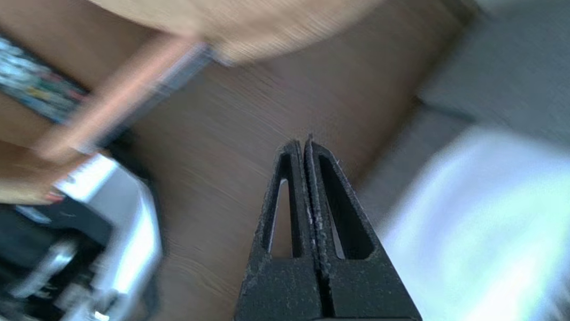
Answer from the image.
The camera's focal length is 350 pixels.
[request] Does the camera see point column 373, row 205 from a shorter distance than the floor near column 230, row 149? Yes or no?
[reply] yes
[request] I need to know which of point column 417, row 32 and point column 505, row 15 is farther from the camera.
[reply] Seen from the camera, of point column 417, row 32 and point column 505, row 15 the further one is point column 417, row 32.
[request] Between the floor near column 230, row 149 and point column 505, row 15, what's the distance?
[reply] The distance of the floor near column 230, row 149 from point column 505, row 15 is about 70 cm.
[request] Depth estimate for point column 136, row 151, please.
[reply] From where the picture was taken, point column 136, row 151 is about 91 cm away.
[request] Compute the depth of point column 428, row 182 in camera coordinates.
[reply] From the viewpoint of this photo, point column 428, row 182 is 62 cm away.
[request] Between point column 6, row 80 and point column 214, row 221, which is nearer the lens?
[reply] Comparing how far point column 214, row 221 and point column 6, row 80 are from the camera, the nearer is point column 6, row 80.
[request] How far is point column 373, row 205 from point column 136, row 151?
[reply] The direct distance between point column 373, row 205 and point column 136, row 151 works out to 63 cm.
